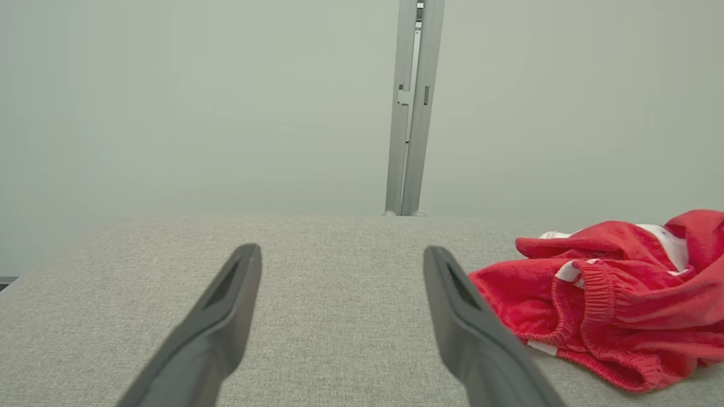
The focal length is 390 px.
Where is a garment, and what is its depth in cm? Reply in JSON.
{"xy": [632, 299], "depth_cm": 25.0}
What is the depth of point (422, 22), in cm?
71.0
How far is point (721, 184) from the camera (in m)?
0.840
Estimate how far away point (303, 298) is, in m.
0.350
